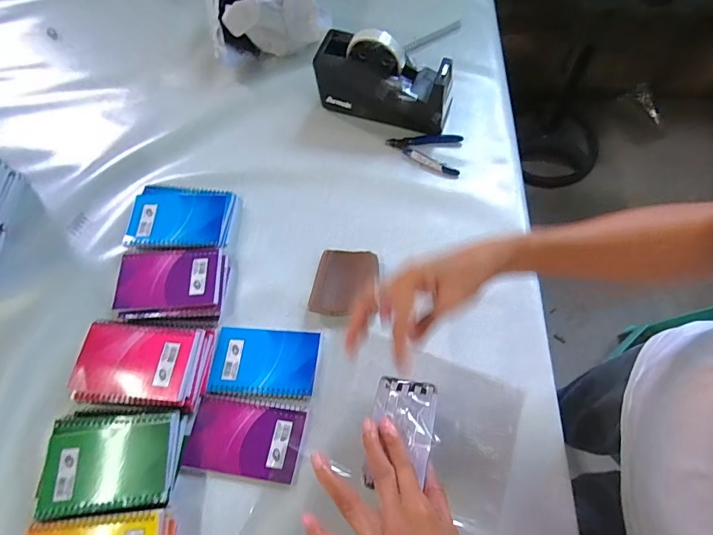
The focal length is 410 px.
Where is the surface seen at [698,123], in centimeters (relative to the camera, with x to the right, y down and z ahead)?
(144.4, -61.0, 160.4)

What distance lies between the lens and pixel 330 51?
0.630 meters

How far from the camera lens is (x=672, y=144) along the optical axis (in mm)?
1596

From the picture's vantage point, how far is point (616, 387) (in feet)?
1.727

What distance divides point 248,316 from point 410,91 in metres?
0.400

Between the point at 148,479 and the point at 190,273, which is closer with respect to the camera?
the point at 148,479

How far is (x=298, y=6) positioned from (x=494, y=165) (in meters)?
0.408

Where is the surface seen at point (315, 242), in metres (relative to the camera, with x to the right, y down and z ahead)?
(-0.056, -0.036, 0.604)

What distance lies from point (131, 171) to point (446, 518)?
0.643 meters

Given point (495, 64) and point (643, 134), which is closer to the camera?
point (495, 64)

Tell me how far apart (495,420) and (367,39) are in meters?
0.538

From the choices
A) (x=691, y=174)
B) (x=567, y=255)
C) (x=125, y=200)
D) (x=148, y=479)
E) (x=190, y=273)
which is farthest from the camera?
(x=691, y=174)

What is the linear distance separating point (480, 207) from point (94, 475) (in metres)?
0.581

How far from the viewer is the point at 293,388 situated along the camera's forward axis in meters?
0.507

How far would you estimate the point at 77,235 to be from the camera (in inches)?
25.15

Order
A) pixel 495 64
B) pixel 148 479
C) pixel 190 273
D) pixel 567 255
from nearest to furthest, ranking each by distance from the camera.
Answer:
pixel 567 255 < pixel 148 479 < pixel 190 273 < pixel 495 64

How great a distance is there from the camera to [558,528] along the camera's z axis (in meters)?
0.416

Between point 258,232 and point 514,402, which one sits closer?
point 514,402

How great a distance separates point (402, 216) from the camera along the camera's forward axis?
2.006 ft

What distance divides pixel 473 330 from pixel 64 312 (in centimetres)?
56.7

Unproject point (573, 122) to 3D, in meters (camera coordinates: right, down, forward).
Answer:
(0.948, -0.631, 1.709)

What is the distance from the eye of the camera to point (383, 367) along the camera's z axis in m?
0.504

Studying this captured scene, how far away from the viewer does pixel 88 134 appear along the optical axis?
2.441 ft
